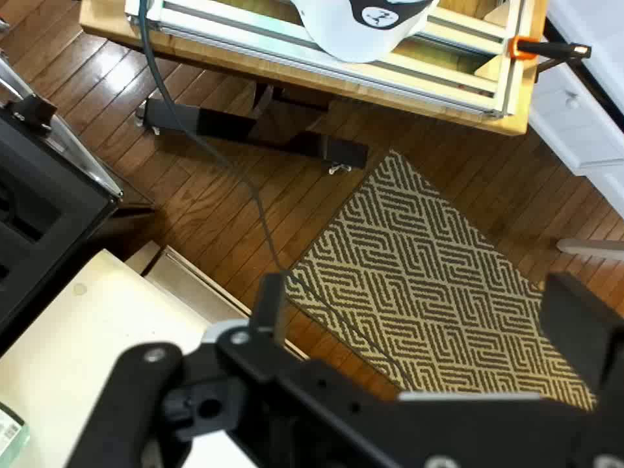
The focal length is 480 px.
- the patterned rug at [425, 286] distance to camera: 62 inches
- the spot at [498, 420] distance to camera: 4 inches
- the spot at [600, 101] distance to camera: 42 inches
